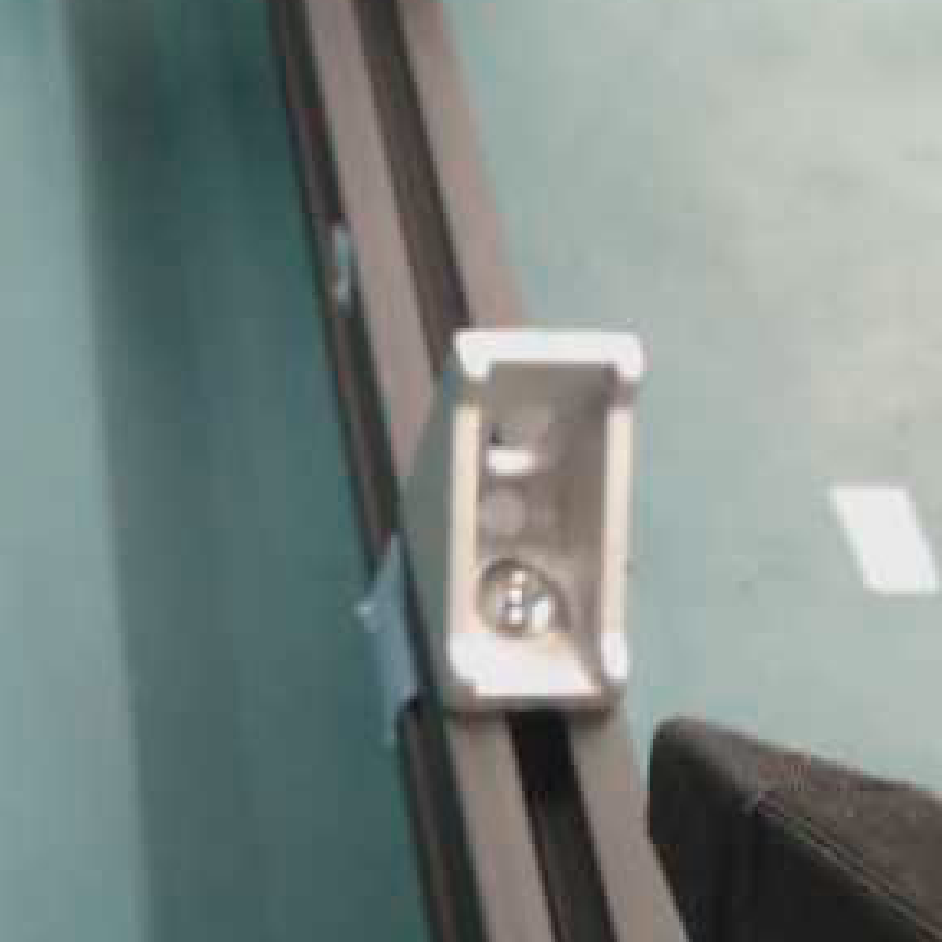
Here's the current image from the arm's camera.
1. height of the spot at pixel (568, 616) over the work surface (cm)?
roughly 3.9 centimetres
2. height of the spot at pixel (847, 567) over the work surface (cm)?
roughly 0.0 centimetres
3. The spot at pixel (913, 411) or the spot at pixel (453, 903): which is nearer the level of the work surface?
the spot at pixel (913, 411)
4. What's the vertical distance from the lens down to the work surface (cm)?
roughly 20.4 centimetres
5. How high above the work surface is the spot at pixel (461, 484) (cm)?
roughly 5.1 centimetres
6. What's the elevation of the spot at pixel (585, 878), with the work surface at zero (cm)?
roughly 3.3 centimetres
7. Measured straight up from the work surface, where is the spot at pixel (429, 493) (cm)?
roughly 4.5 centimetres
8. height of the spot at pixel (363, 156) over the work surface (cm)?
roughly 3.5 centimetres
